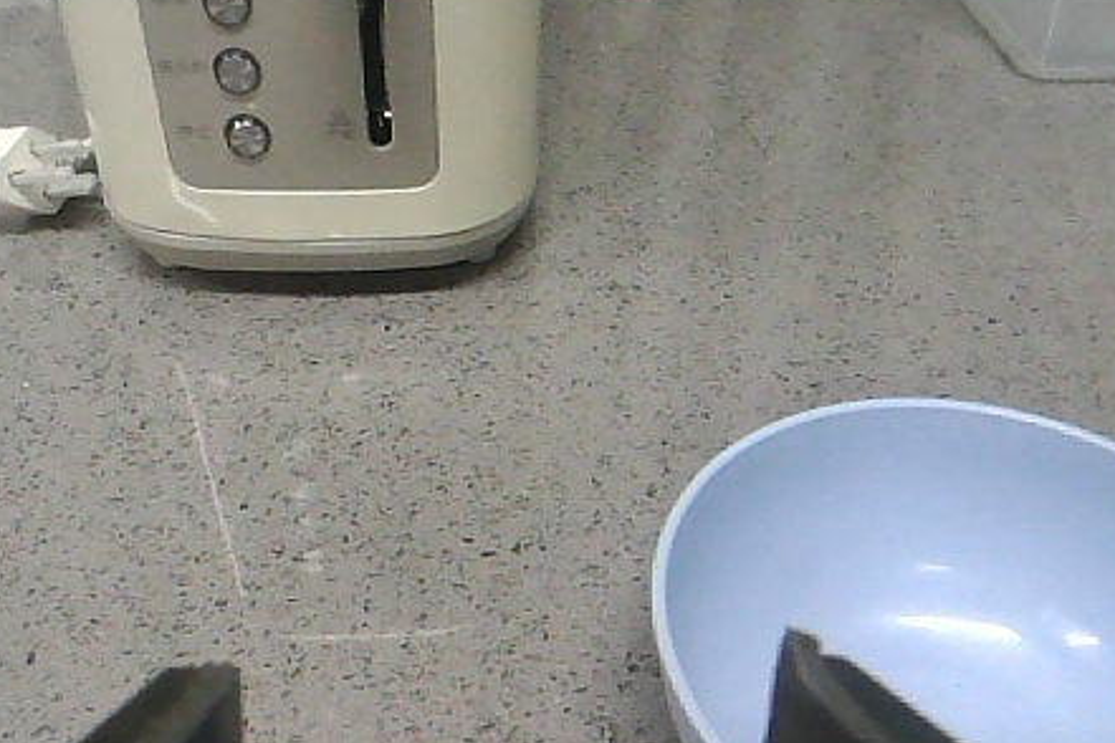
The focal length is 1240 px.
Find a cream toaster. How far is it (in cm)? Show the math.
Position in the image: (307, 72)
Endpoints: (79, 85), (534, 85)
Span in the image = 534 − 79 = 455 px
Physical span ≈ 13.9 cm
Depth = focal length × physical span ÷ span in the image = 1240 × 13.9 ÷ 455 = 37.9 cm
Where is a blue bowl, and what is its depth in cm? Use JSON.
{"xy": [1065, 602], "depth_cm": 29.6}
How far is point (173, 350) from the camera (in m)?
0.402
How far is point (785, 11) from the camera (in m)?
0.594
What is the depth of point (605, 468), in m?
0.360
